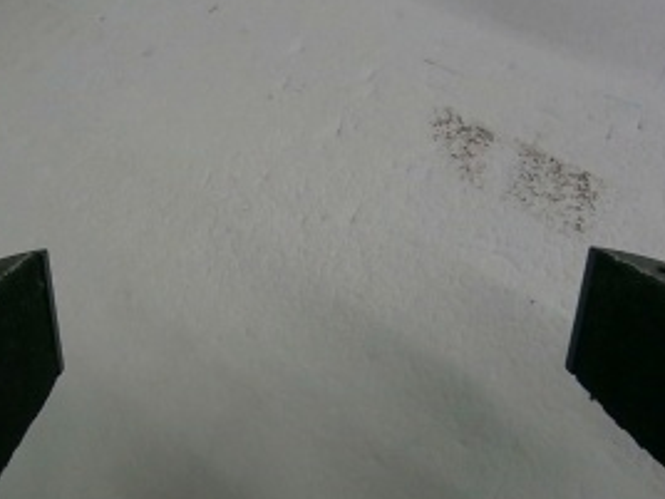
Operator: is the spot at pixel (385, 103) nearer to camera compared to the spot at pixel (271, 361)
Write 1 for yes and 0 for no.
Robot: 0
Operator: is the spot at pixel (596, 63) nearer to camera compared to the spot at pixel (13, 160)
Write 1 for yes and 0 for no.
Robot: 0
Operator: Find the distance between the spot at pixel (16, 90) and the camera. (Unit: cm)
Robot: 17.9 cm
Operator: Find the distance between the spot at pixel (383, 78) and the camera. (Unit: cm)
Robot: 18.2 cm
